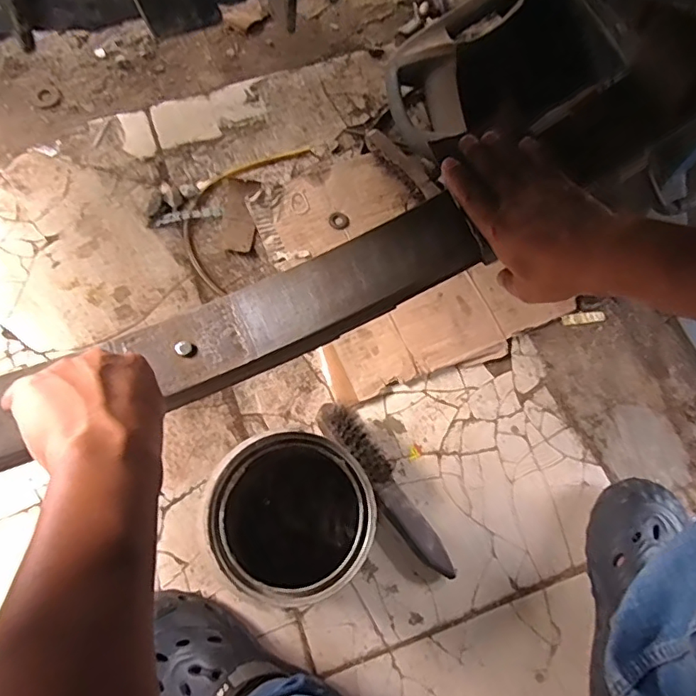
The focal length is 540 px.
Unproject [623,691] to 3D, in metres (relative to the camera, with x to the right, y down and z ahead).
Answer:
(0.238, 0.297, 0.466)

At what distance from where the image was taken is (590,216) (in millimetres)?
375

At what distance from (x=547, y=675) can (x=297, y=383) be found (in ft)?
1.398

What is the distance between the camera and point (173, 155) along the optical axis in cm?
78.7

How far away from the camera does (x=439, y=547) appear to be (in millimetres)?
598

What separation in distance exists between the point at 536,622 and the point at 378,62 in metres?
0.811

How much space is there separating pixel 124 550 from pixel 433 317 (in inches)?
21.57

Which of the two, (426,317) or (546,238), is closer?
(546,238)

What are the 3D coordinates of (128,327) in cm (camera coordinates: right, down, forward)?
(-28.7, -2.6, 70.3)

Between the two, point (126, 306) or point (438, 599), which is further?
point (126, 306)

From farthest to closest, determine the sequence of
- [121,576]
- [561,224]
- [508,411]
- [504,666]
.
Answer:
[508,411] → [504,666] → [561,224] → [121,576]

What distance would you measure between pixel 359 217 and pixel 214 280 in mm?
220

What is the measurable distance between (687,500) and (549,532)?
0.590ft

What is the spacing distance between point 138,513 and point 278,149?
652mm

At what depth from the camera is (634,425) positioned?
685mm

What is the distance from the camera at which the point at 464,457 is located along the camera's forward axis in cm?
66.2

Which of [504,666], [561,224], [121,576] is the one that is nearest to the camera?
[121,576]

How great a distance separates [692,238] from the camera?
0.324 meters

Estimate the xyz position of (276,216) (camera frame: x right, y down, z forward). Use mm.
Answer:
(-99, -183, 748)

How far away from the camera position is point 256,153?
78.8 cm

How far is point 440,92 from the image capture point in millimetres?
739

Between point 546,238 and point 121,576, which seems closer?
point 121,576

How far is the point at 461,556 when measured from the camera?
61.7 centimetres
